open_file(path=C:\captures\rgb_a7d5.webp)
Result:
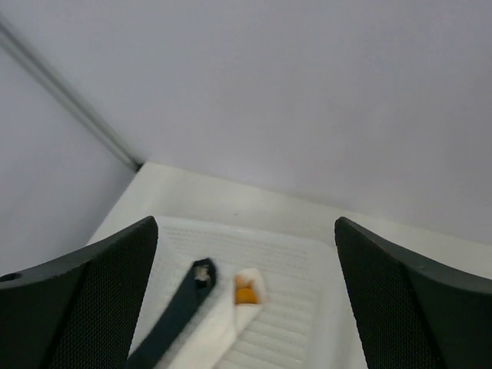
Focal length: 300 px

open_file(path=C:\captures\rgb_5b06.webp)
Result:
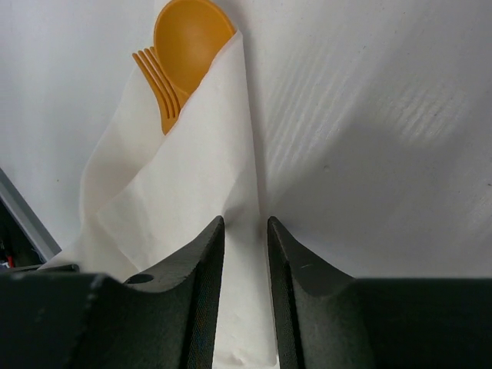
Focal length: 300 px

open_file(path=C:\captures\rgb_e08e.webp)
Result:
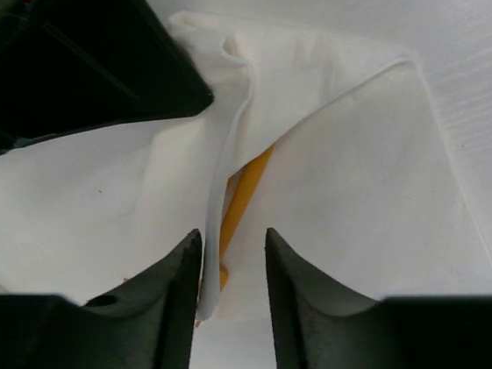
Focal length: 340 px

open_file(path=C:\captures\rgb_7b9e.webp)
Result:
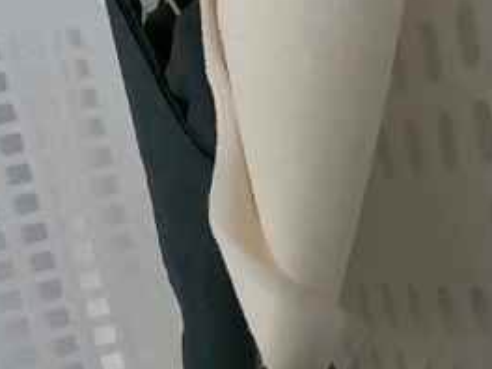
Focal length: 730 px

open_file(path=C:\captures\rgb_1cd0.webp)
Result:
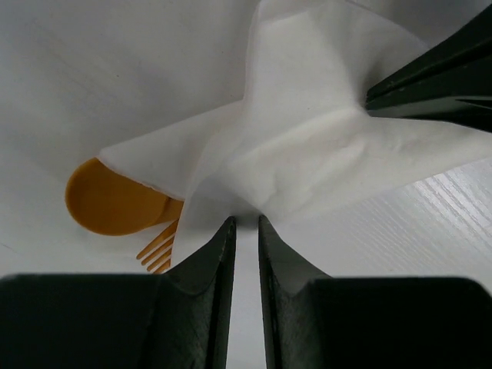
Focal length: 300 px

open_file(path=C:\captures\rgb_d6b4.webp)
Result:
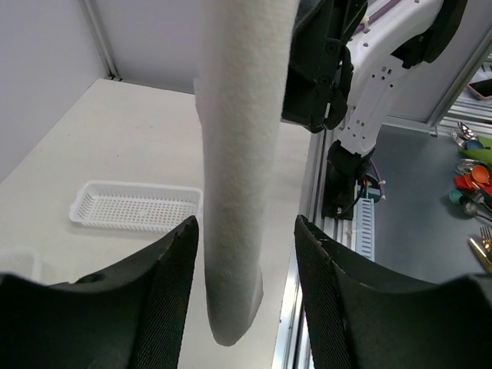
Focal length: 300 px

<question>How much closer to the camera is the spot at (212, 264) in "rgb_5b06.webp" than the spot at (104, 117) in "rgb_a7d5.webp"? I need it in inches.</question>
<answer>22.5</answer>
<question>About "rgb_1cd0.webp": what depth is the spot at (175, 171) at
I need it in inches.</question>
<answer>5.9</answer>
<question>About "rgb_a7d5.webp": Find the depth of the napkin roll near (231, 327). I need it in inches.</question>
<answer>17.7</answer>
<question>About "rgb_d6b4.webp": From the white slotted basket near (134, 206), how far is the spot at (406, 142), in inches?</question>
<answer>29.1</answer>
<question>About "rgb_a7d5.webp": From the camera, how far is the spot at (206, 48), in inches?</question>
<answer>14.0</answer>
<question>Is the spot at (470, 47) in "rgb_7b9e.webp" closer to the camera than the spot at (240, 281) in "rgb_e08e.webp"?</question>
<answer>yes</answer>
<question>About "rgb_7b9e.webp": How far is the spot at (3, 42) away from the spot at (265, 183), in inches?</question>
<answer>8.9</answer>
